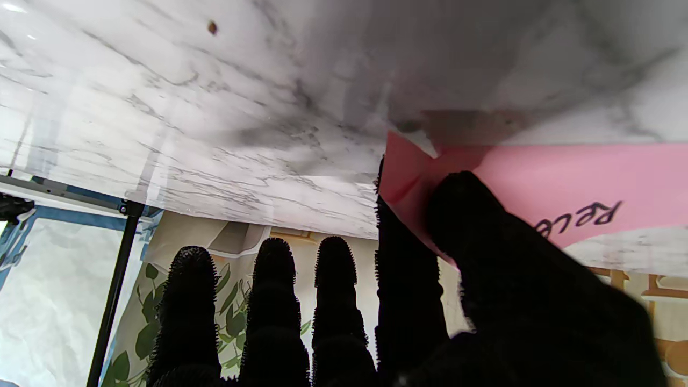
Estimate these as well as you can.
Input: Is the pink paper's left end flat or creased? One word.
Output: Creased
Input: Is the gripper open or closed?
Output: Closed on pink paper
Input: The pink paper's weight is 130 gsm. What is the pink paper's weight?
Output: 130 gsm
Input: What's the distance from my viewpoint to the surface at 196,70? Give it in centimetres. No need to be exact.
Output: The estimated depth of the surface at 196,70 from the camera is 9 cm.
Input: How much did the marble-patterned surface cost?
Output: I can't tell its price from the photo.
